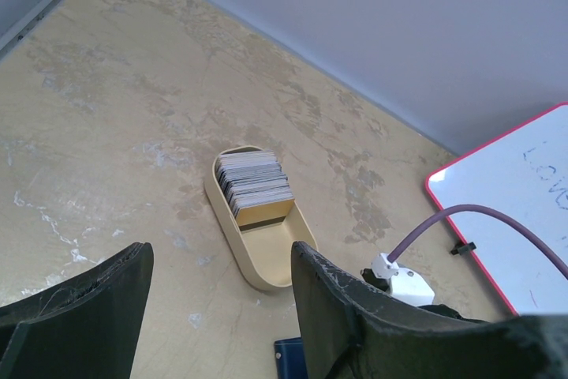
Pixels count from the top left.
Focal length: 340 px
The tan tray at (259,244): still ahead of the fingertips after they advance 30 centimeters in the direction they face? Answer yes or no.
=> No.
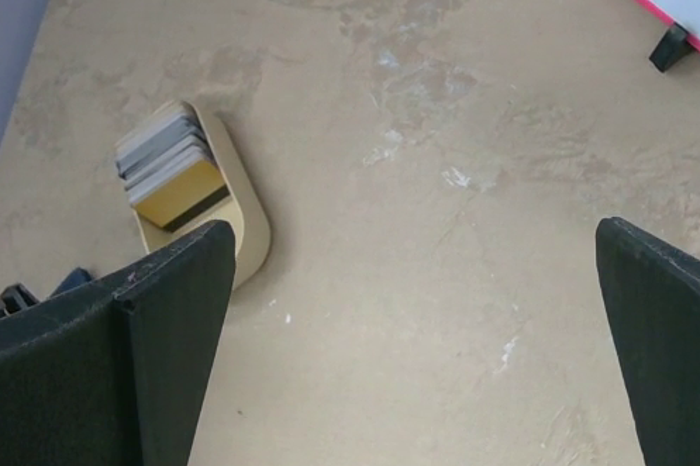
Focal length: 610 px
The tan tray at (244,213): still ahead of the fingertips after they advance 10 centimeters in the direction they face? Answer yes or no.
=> Yes.
